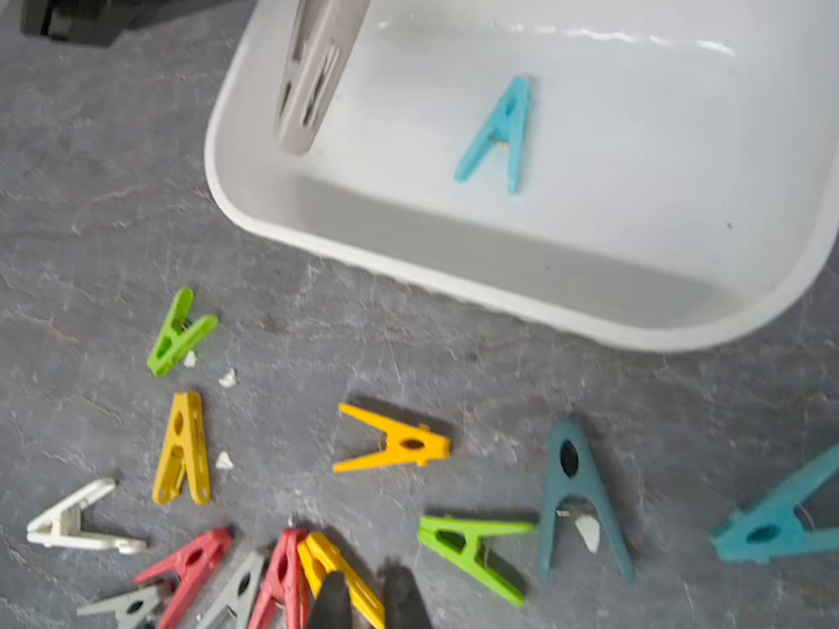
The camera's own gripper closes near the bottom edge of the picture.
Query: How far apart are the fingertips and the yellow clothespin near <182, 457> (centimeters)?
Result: About 21.6 cm
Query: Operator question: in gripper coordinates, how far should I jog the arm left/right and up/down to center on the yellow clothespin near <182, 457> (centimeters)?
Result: 9.6 cm to the left, 11.0 cm down
